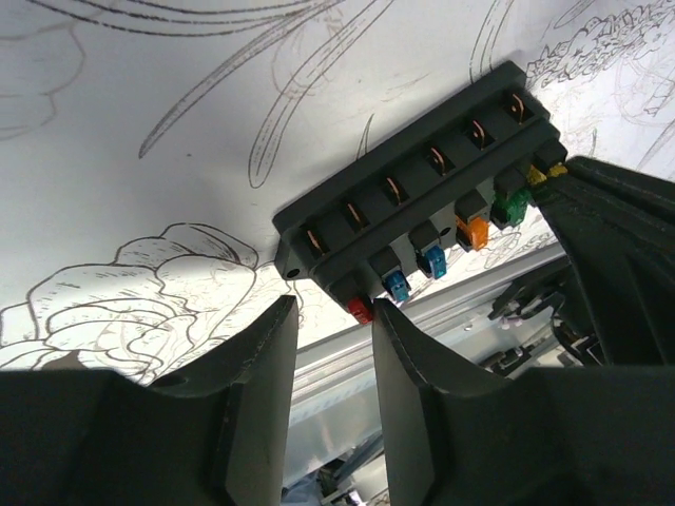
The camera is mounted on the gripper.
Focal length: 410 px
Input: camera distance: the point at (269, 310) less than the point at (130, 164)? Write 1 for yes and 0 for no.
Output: 0
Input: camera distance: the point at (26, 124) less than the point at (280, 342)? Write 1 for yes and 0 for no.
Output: 1
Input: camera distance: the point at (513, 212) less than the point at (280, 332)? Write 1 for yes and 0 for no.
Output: 0
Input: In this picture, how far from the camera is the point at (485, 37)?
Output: About 11.9 centimetres from the camera.
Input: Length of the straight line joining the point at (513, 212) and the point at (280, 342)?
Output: Looks like 8.7 centimetres.
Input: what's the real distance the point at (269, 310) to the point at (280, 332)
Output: It comes to 2.1 centimetres.
